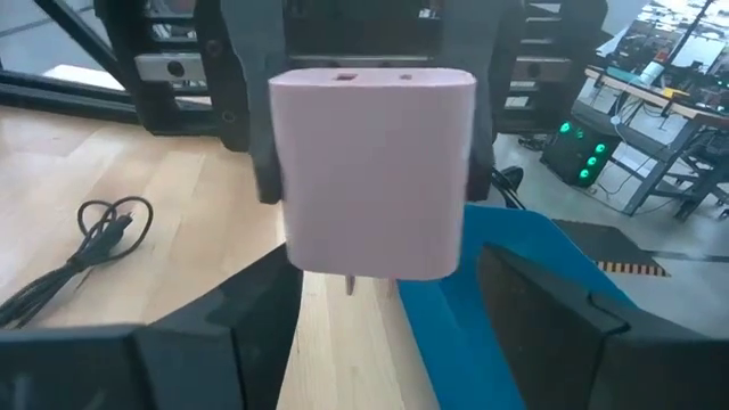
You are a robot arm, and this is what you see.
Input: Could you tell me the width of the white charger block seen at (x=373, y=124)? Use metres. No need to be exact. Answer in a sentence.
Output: The white charger block seen at (x=373, y=124) is roughly 0.04 metres across.
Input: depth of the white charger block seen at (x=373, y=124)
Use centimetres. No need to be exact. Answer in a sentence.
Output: The white charger block seen at (x=373, y=124) appears at a camera distance of 7 centimetres.
